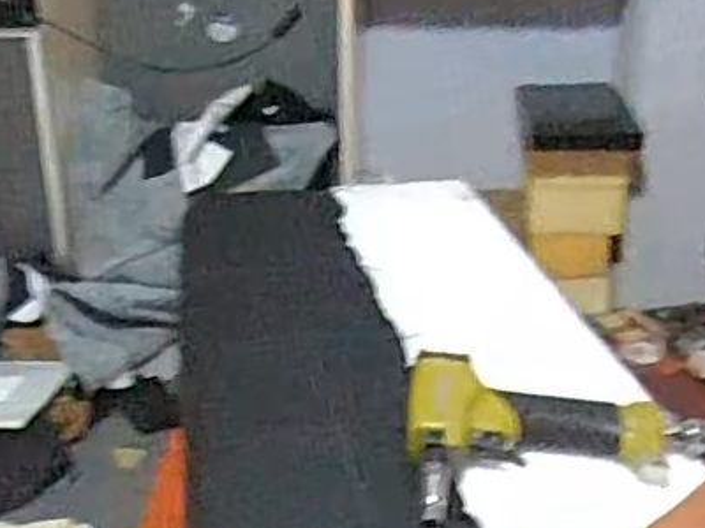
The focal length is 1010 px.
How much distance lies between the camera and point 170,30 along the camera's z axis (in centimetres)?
187.2

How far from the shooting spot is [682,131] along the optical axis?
1.691 m

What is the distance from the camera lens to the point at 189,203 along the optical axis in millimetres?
1668

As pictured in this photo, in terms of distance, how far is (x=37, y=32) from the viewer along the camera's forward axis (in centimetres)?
168.0

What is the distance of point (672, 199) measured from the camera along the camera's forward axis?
1719 mm

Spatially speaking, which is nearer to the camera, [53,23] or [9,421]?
[9,421]

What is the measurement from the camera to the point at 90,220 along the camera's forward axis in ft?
5.477

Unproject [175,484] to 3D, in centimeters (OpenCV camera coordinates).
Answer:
(-24.1, 30.0, 136.5)

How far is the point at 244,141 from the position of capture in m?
1.692

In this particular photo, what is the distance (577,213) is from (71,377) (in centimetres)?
85.1

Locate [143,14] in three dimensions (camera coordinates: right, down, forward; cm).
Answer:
(-38.4, -45.9, 183.0)

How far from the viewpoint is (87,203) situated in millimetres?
1675

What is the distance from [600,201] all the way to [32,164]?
38.75 inches

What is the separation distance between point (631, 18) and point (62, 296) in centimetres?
102.8

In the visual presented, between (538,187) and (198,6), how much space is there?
724 millimetres

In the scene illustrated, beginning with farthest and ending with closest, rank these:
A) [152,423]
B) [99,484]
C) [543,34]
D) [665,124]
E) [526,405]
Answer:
1. [543,34]
2. [665,124]
3. [152,423]
4. [99,484]
5. [526,405]

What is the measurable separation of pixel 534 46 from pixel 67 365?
1069mm

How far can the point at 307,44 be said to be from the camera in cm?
198.8

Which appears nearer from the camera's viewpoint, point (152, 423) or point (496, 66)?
point (152, 423)

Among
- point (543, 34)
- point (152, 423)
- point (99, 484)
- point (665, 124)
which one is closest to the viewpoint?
point (99, 484)

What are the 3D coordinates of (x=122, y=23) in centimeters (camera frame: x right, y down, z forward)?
(-42.0, -44.0, 181.5)

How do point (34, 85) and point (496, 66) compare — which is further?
point (496, 66)

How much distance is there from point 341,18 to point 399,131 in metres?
0.404
